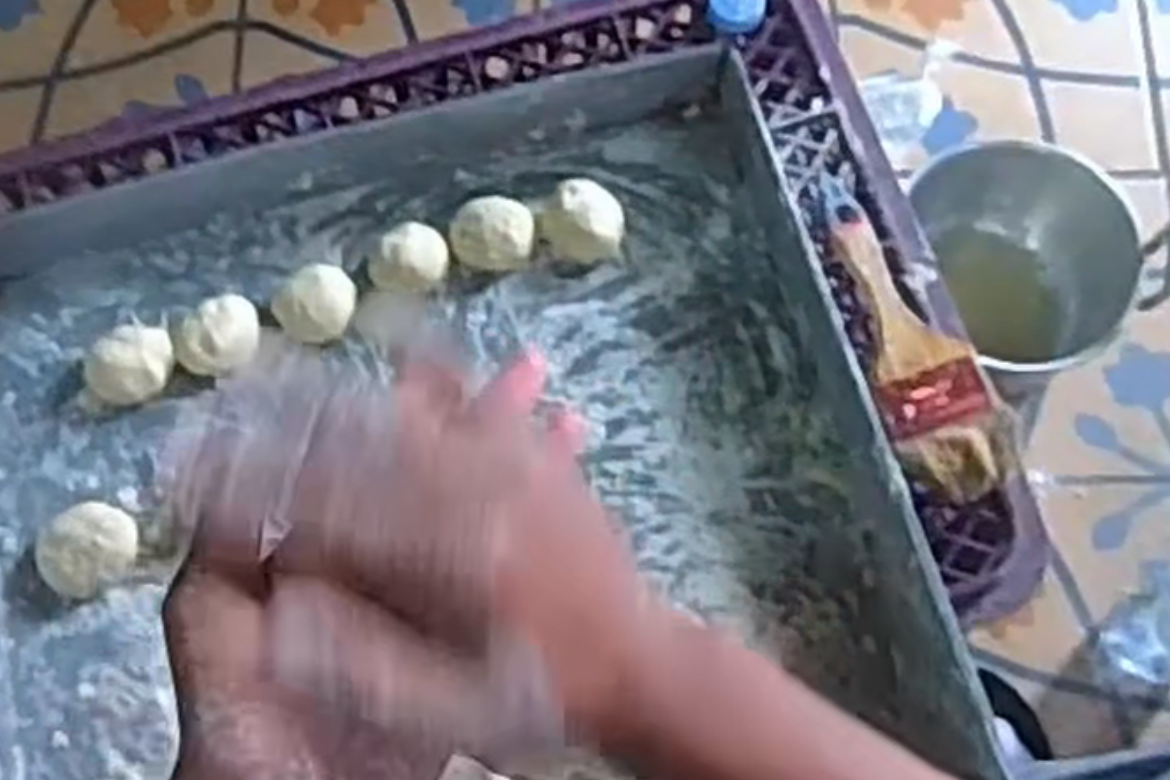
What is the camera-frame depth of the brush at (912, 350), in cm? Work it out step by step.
Edges: (839, 207), (984, 499)
Actual span across the line of sight ≈ 17.5 cm
Apparent span = √((984 - 839)² + (499 - 207)²) = 326 px
Focal length ≈ 1340 px
Depth = focal length · actual span / apparent span = 1340 · 17.5 / 326 = 71.9 cm
